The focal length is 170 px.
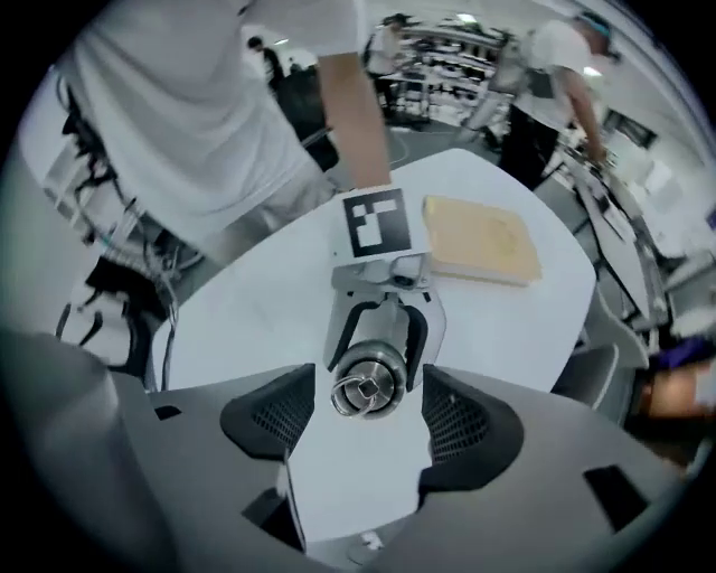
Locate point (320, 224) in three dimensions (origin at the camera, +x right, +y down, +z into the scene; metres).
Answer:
(-0.092, -0.128, 0.347)

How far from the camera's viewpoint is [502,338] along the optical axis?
23.0 cm

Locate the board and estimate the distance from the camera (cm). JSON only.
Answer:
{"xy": [480, 242], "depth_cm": 25.0}

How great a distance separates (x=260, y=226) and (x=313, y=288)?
32.0 cm

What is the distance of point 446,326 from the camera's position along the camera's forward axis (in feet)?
0.815

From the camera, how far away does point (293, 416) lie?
0.233 ft

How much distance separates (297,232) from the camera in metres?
0.345

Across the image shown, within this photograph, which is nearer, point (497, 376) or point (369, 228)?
point (369, 228)

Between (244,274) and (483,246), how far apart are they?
461 millimetres

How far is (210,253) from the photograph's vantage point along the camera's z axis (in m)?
0.406

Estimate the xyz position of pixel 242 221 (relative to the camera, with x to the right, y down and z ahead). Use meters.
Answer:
(-0.340, -0.176, 0.400)

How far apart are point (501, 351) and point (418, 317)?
0.662 feet

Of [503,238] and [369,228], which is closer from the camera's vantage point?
[369,228]

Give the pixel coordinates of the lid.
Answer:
(366, 385)

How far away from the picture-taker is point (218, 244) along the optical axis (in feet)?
1.286

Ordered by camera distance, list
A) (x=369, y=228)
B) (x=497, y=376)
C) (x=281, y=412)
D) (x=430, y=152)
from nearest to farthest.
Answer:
(x=281, y=412)
(x=369, y=228)
(x=497, y=376)
(x=430, y=152)

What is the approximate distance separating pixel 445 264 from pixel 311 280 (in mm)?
230

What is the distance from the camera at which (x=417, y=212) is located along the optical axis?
5.11 inches

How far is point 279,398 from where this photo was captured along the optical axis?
62mm
